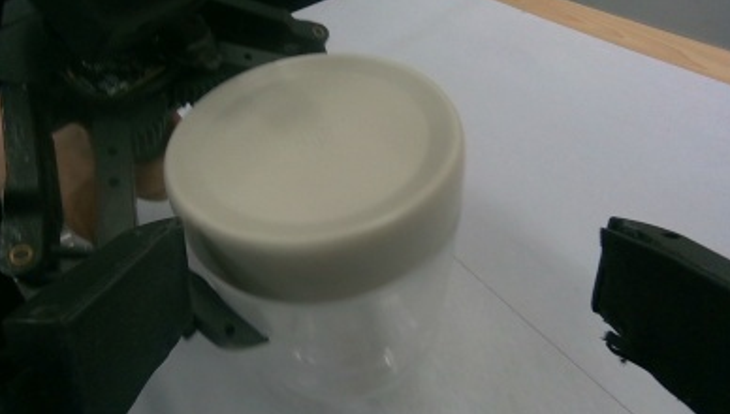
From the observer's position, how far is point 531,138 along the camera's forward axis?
0.327m

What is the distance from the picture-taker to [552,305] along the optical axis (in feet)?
0.770

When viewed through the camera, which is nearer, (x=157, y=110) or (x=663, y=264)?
(x=663, y=264)

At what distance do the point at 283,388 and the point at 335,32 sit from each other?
379mm

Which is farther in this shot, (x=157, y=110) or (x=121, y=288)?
(x=157, y=110)

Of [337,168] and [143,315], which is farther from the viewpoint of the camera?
[337,168]

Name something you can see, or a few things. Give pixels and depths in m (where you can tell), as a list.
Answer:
- cream-coloured lid (318, 170): 0.107 m
- clear jar (360, 345)

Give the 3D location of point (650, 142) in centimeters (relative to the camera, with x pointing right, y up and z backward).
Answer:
(21.5, 4.9, -31.3)

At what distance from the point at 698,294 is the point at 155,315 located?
90 mm

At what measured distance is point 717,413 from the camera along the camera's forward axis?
0.065 metres

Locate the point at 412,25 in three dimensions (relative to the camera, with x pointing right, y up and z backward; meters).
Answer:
(0.053, 0.203, -0.456)

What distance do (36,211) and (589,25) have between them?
539 mm

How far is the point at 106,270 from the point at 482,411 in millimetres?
191

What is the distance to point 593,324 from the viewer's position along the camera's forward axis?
22.5 cm

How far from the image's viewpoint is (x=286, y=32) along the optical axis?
0.165 m

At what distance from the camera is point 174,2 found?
4.31 inches

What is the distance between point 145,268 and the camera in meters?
0.068

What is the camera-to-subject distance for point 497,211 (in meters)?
0.283
